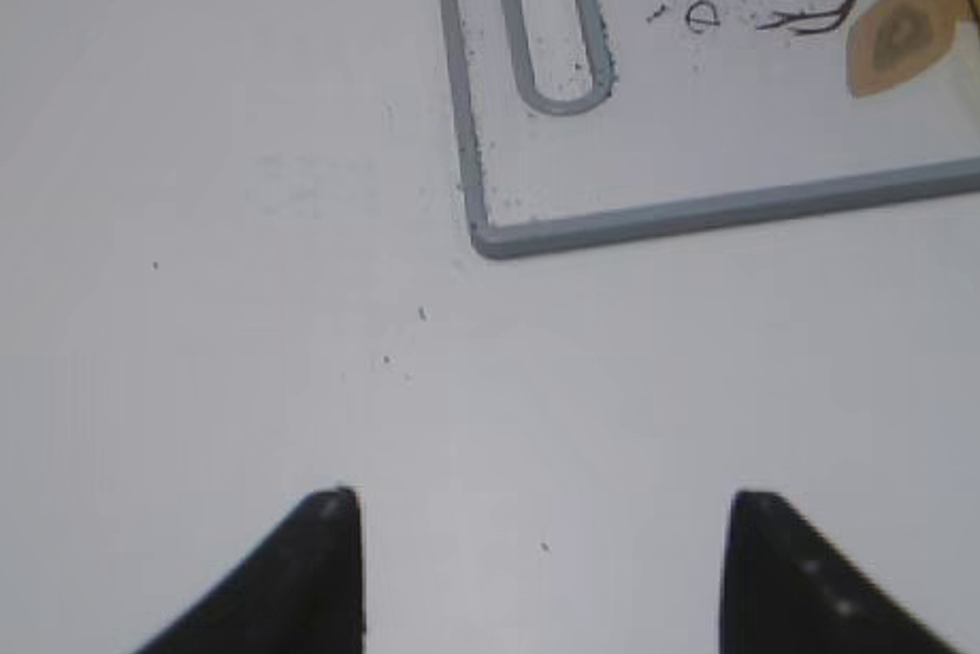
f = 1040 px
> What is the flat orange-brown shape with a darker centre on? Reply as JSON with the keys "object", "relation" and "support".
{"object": "orange-brown shape with a darker centre", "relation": "on", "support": "white panel with a grey border"}
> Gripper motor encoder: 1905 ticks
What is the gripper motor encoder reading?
The gripper motor encoder reads 1905 ticks.
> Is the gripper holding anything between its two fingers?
No, there is nothing between the gripper's fingers.
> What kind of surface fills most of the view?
A plain, pale whitish surface
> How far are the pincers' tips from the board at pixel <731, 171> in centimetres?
30.5 cm.
